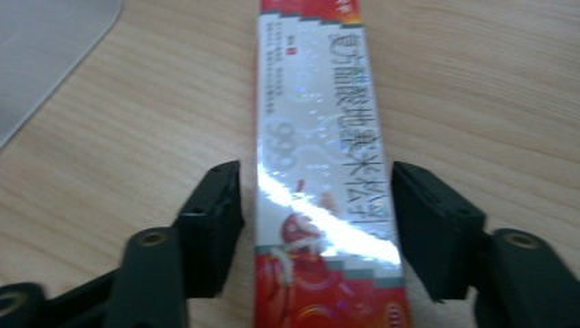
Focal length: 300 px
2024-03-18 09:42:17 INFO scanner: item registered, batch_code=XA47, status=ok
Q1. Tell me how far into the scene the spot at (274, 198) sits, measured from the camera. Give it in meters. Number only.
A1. 0.077

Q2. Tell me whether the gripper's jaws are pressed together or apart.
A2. The gripper's jaws are apart.

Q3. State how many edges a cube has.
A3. A cube has 12 edges.

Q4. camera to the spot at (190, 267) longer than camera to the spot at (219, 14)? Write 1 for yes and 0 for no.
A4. 0

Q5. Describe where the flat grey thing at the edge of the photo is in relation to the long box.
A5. The flat grey thing is to the left of the long box, in the upper corner of the photo.

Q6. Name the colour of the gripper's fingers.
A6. The gripper's fingers are black.

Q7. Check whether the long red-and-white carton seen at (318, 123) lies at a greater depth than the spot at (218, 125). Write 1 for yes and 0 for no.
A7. 0

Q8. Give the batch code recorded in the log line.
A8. The batch code is XA47.

